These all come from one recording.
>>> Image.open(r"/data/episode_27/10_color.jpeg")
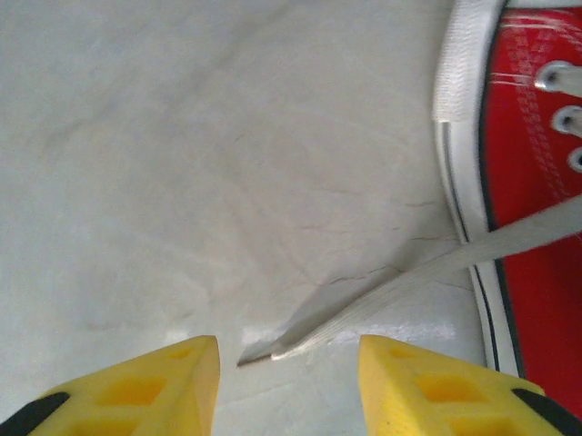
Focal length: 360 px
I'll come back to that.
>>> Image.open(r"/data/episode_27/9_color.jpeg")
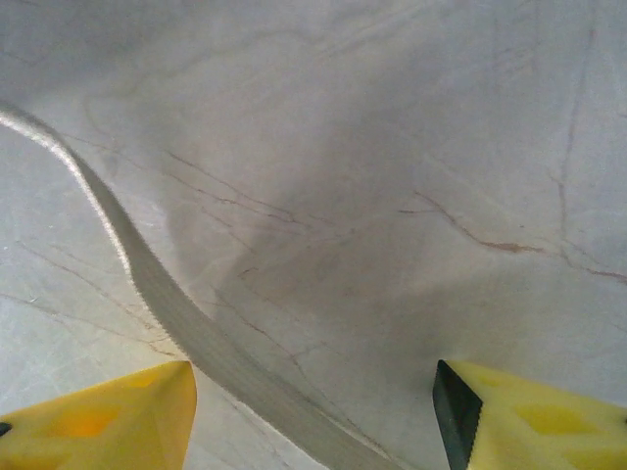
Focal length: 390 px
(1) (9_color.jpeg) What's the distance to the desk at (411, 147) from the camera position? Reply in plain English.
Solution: Seen from the camera, the desk at (411, 147) lies at a depth of 3.0 inches.
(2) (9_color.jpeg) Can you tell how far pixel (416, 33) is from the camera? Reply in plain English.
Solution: Measured from the camera, pixel (416, 33) is 2.8 inches away.
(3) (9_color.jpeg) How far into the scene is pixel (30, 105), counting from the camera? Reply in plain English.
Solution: The camera is separated from pixel (30, 105) by 3.3 inches.
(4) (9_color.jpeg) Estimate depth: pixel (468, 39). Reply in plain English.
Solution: The camera sees pixel (468, 39) at a depth of 2.8 inches.
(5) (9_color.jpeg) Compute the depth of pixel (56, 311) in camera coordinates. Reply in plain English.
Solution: The z-distance from the camera to pixel (56, 311) is 4.0 inches.
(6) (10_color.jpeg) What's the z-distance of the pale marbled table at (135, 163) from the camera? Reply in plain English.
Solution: The z-distance from the camera to the pale marbled table at (135, 163) is 5.7 inches.
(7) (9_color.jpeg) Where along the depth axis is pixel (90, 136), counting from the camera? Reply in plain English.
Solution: Pixel (90, 136) lies at roughly 3.4 inches from the camera.
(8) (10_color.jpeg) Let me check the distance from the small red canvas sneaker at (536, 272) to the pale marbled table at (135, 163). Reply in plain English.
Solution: The direct distance between the small red canvas sneaker at (536, 272) and the pale marbled table at (135, 163) works out to 6.4 inches.
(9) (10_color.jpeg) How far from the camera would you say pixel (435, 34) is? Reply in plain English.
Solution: As far as I can tell, pixel (435, 34) is 5.8 inches from the camera.
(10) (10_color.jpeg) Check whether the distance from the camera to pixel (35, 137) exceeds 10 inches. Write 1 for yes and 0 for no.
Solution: 0
